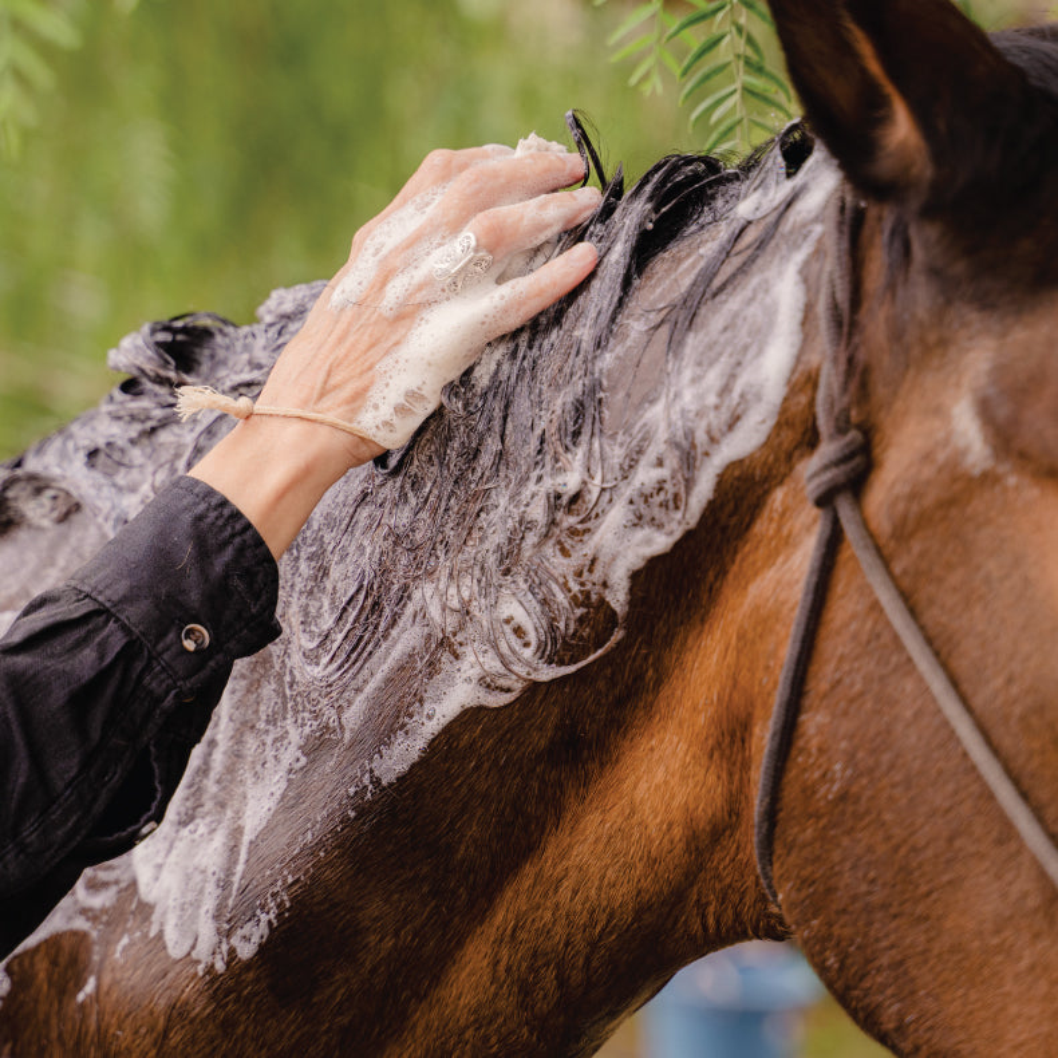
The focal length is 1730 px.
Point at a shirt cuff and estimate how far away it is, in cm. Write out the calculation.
Position in the image: (188, 581)
Edges: (139, 514), (244, 656)
Apparent size = √((244 − 139)² + (656 − 514)²) = 177 px
Real size ≈ 8.5 cm
Depth = focal length × real size / apparent size = 1730 × 8.5 / 177 = 83.1 cm
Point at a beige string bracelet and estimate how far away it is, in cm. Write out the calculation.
Position in the image: (247, 407)
Edges: (177, 397), (378, 442)
Apparent size = √((378 − 177)² + (442 − 397)²) = 206 px
Real size ≈ 10.5 cm
Depth = focal length × real size / apparent size = 1730 × 10.5 / 206 = 88.2 cm
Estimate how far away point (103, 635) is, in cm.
82.2
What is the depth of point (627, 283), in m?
0.842
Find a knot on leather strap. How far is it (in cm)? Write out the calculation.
Position in the image: (837, 468)
Edges: (809, 498), (863, 435)
Apparent size = √((863 − 809)² + (498 − 435)²) = 83 px
Real size ≈ 3.6 cm
Depth = focal length × real size / apparent size = 1730 × 3.6 / 83 = 75.0 cm
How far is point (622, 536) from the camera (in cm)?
81.1
